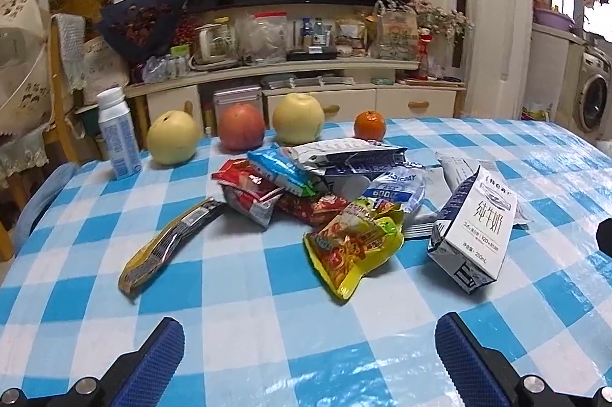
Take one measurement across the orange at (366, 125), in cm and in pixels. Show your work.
Physical span ≈ 5.0 cm
Opposite edges: (353, 125), (386, 125)
Apparent span = 386 - 353 = 33 px
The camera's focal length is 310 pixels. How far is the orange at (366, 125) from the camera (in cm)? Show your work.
Depth = focal length * physical span / apparent span = 310 * 5.0 / 33 = 47.0 cm
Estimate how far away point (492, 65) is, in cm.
139.2
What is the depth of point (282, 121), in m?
0.441
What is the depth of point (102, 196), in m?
0.351
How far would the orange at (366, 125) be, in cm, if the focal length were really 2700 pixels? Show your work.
Depth = focal length * physical span / apparent span = 2700 * 5.0 / 33 = 409.1 cm
